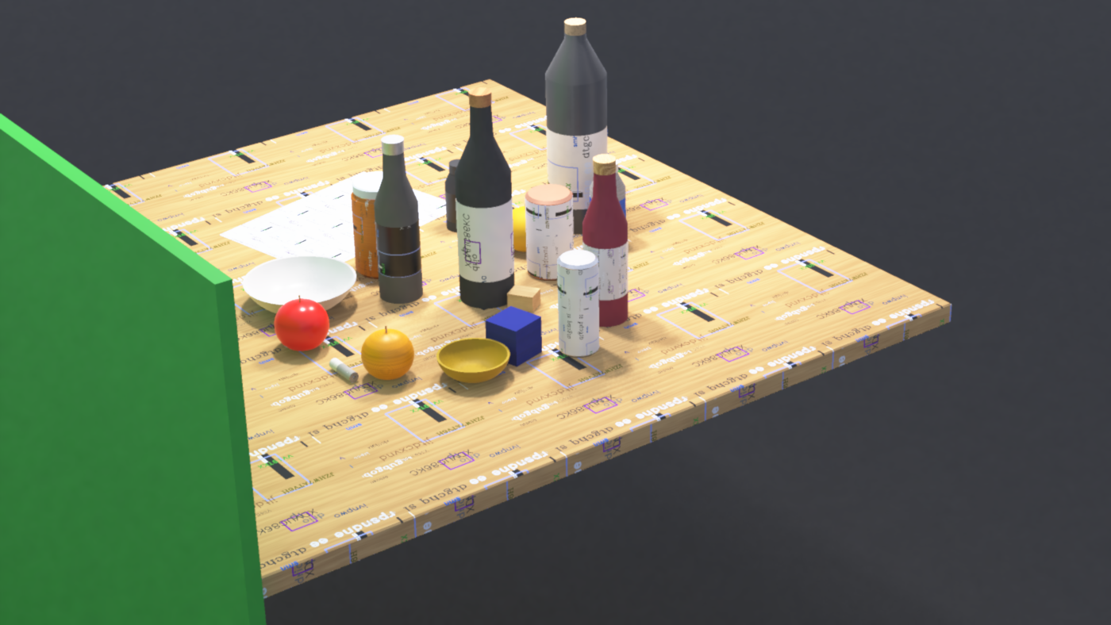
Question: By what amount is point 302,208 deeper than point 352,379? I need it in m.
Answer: 0.49

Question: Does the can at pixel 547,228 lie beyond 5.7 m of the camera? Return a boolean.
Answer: false

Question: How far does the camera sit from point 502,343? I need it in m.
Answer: 2.76

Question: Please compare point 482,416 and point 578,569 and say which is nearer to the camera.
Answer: point 482,416

